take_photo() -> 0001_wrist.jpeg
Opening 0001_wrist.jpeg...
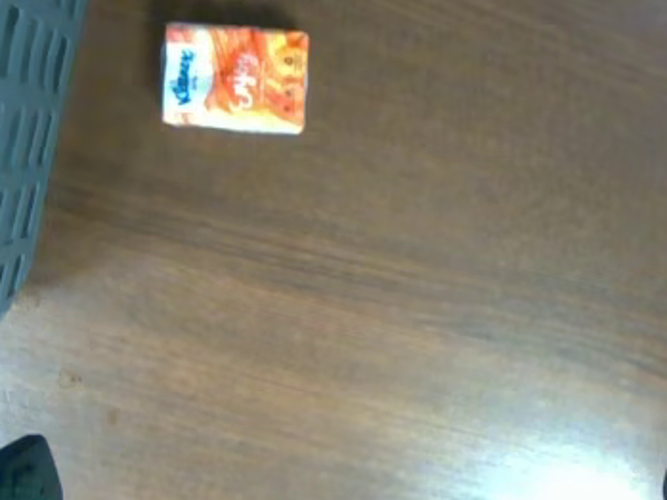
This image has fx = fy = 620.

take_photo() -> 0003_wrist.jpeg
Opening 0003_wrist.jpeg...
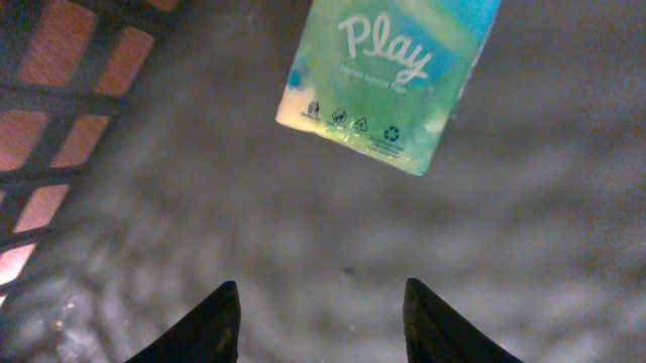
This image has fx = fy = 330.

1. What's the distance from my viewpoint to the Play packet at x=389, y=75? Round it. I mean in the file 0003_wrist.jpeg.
about 10 centimetres
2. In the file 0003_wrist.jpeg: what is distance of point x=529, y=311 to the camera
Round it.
about 14 centimetres
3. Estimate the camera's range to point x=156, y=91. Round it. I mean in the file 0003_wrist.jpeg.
about 13 centimetres
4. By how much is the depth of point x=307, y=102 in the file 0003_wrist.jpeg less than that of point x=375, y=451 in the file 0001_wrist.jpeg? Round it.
29 centimetres
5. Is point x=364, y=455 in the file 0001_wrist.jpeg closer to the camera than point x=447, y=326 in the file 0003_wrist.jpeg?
no
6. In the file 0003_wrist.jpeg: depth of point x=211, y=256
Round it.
about 15 centimetres
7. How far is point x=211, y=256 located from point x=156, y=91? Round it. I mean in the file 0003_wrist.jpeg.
about 8 centimetres
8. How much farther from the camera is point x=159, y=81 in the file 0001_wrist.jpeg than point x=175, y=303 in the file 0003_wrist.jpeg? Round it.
19 centimetres
